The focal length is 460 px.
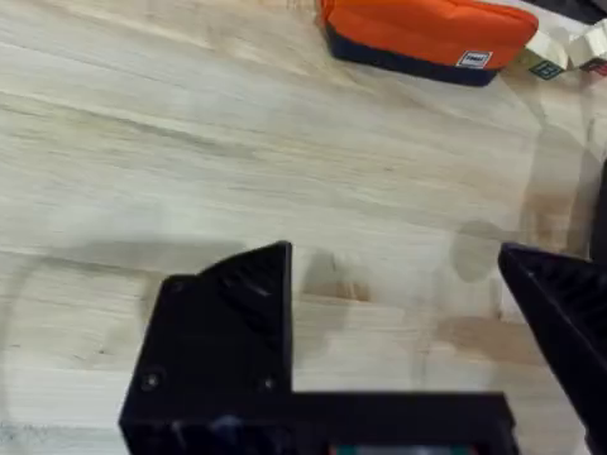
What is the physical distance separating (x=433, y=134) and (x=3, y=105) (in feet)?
1.422

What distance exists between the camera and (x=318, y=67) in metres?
0.500

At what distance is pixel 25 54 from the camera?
41.0 centimetres

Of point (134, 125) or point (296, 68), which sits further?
point (296, 68)

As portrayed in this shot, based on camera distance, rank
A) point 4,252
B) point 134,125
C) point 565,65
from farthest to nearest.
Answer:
point 565,65, point 134,125, point 4,252

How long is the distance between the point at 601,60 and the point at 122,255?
1.995ft

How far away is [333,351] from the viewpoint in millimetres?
461

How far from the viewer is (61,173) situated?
0.406 meters

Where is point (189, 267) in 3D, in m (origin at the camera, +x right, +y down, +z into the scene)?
(-0.107, 0.037, 0.429)

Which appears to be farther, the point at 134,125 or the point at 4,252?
the point at 134,125

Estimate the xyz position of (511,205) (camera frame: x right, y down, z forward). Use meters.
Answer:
(0.247, -0.026, 0.554)

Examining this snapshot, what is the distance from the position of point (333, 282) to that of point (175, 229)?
0.544ft

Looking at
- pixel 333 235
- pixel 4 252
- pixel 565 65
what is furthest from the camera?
pixel 565 65

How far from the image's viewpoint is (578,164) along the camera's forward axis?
0.596 meters

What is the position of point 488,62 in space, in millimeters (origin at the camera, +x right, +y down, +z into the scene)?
(206, -184, 521)

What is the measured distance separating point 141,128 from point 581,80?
22.06 inches

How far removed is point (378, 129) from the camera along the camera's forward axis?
513mm

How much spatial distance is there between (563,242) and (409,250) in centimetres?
21.3

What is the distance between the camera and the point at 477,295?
1.713 feet

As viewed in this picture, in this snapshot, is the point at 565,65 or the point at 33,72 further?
the point at 565,65

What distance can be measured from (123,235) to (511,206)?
1.427 feet

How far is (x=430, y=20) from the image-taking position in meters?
0.459

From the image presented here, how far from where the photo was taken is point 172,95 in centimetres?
44.7
